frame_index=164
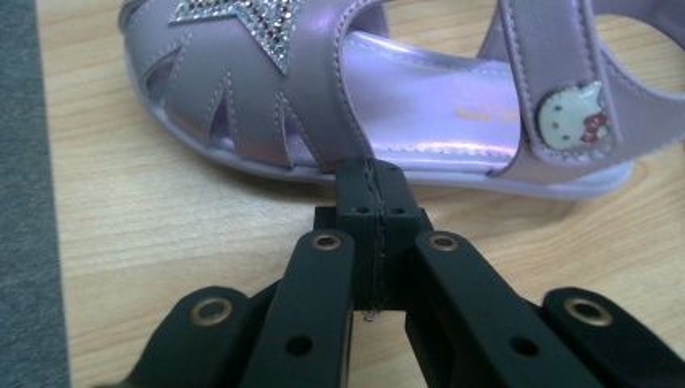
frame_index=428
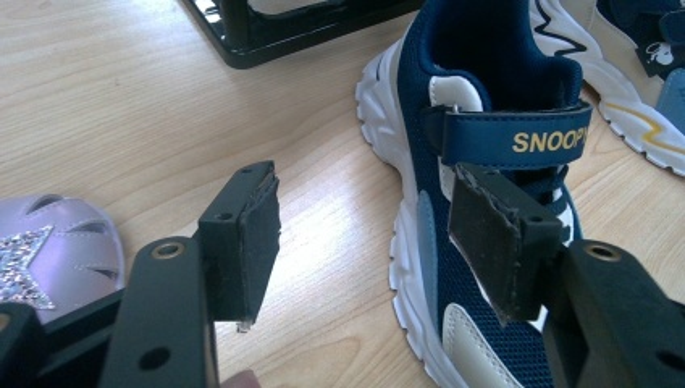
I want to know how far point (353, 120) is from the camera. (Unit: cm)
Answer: 23.4 cm
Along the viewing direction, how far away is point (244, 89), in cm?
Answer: 23.2 cm
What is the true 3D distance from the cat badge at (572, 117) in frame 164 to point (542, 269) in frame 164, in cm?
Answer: 6.0 cm
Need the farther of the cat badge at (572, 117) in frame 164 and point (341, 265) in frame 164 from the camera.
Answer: The cat badge at (572, 117) in frame 164
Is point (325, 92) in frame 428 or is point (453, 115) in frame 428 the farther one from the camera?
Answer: Point (325, 92) in frame 428
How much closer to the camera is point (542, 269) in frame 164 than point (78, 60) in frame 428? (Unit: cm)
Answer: 9.6 cm
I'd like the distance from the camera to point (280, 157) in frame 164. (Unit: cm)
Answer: 10.7 cm
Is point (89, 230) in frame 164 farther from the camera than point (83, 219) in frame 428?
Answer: No
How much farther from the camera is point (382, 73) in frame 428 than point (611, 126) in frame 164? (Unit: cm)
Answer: 11.4 cm
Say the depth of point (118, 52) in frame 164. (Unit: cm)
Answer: 12.4 cm
